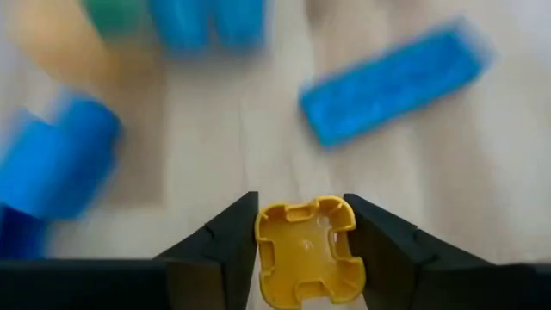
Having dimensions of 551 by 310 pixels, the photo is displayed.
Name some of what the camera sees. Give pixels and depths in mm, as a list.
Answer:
- yellow block (306, 252): 82 mm

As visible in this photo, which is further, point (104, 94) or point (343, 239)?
point (104, 94)

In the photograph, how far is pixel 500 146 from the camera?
0.472 feet

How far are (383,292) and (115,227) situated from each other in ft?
0.435

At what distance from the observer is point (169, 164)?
15.3 cm

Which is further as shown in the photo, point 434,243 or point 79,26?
point 79,26

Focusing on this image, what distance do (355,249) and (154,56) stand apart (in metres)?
0.161

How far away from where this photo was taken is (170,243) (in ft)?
0.463

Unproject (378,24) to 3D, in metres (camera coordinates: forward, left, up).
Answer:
(0.170, -0.063, 0.081)

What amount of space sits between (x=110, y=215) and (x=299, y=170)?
10.2 cm

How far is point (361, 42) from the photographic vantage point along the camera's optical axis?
16.7cm

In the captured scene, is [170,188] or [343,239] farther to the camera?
[170,188]

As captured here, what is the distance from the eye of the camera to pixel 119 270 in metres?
0.035

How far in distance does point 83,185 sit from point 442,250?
15.6 centimetres

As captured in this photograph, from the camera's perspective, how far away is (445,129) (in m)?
0.148

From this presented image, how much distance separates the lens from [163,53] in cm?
17.4

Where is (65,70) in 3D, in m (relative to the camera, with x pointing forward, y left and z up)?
(0.162, 0.122, 0.050)

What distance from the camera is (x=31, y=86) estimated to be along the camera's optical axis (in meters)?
0.173
